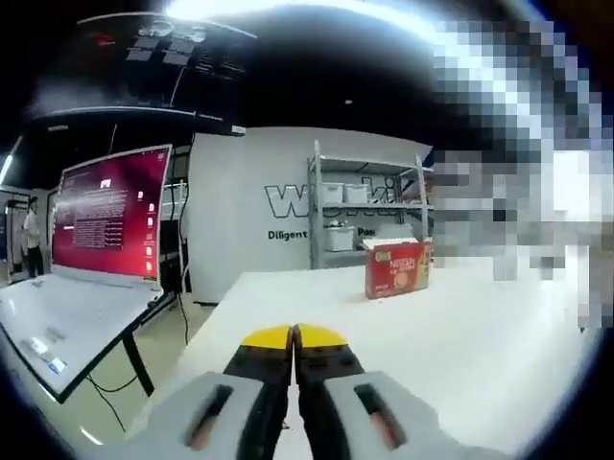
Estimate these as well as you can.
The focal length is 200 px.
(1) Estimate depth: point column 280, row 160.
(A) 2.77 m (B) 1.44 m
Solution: (A)
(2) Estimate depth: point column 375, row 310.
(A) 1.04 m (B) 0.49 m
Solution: (B)
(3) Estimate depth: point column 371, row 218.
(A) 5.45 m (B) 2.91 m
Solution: (B)
